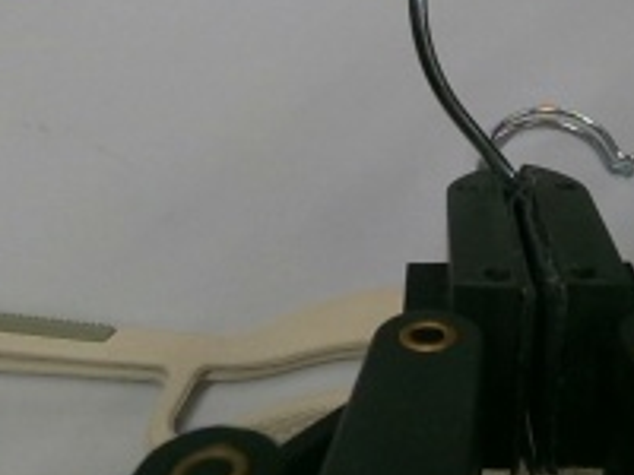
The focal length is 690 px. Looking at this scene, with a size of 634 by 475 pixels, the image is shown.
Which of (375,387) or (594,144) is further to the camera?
(594,144)

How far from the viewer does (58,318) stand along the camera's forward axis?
0.237 m

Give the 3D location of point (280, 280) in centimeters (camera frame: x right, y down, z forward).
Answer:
(-1.1, 1.3, 22.9)

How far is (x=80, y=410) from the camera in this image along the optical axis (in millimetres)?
218

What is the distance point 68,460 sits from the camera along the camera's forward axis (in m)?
0.211

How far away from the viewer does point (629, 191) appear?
0.221 m

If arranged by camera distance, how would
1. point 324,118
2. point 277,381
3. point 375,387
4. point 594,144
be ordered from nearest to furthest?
point 375,387, point 277,381, point 594,144, point 324,118

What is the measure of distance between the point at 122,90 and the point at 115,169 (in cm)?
4.0

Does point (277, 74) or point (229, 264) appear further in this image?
point (277, 74)

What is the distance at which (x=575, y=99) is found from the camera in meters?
0.245

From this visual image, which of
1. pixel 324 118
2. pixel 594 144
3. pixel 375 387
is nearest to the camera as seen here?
pixel 375 387

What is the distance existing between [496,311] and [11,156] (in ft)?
0.798

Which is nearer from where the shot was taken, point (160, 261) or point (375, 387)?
point (375, 387)

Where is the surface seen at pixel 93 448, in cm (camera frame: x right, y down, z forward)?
(-6.1, 5.9, 21.1)

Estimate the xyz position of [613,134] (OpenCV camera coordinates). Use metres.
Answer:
(0.107, -0.037, 0.233)

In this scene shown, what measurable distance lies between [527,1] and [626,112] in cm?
7.1

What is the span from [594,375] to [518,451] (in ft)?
0.045

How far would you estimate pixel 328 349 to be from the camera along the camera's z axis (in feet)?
0.685

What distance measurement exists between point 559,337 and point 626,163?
173 millimetres

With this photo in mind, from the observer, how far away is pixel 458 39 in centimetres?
27.2

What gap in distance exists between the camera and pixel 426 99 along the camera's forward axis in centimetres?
25.8

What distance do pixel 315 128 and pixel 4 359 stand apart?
0.124 m

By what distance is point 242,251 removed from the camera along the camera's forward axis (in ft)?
0.778
